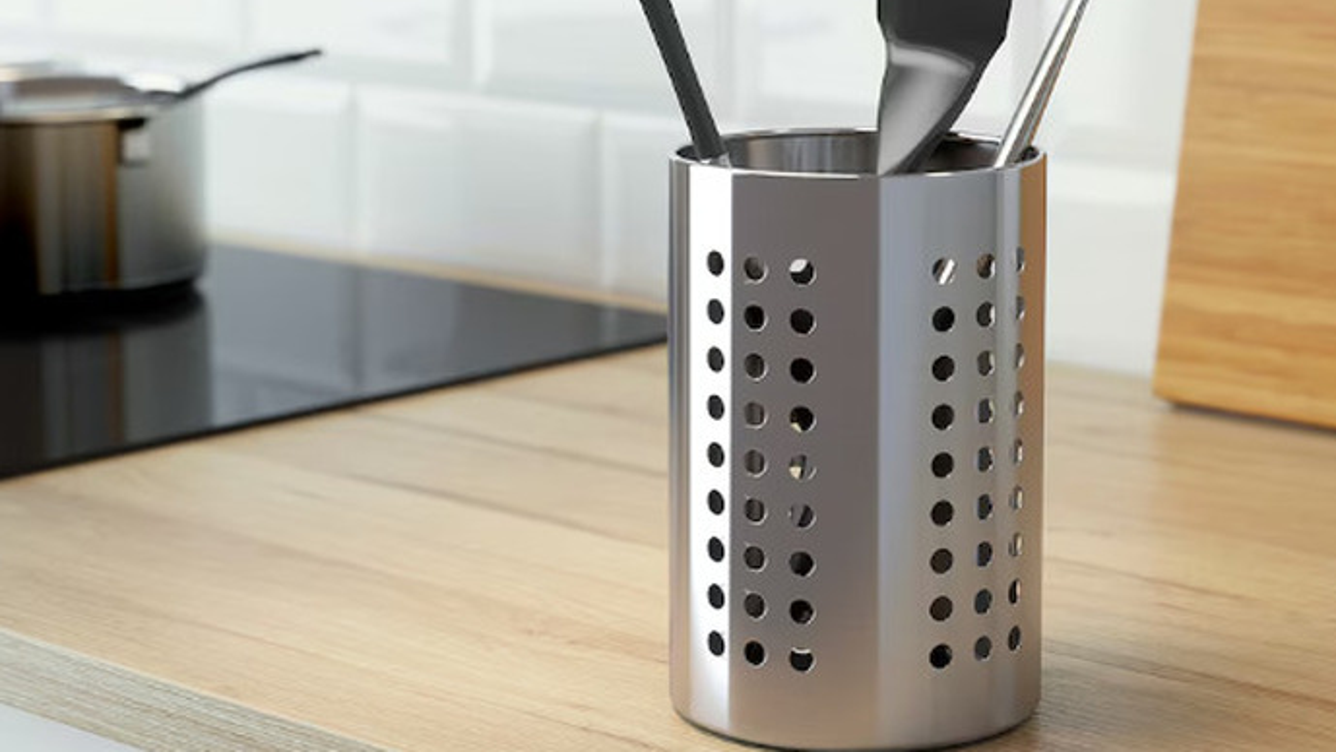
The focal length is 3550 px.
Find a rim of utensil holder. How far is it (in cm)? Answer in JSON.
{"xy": [861, 175], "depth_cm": 110.1}
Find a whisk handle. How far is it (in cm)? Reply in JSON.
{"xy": [675, 59], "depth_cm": 112.9}
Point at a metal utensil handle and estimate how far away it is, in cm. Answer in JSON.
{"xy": [1049, 66], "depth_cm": 115.0}
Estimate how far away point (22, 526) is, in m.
1.375
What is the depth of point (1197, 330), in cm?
157.0
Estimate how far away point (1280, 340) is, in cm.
154.7
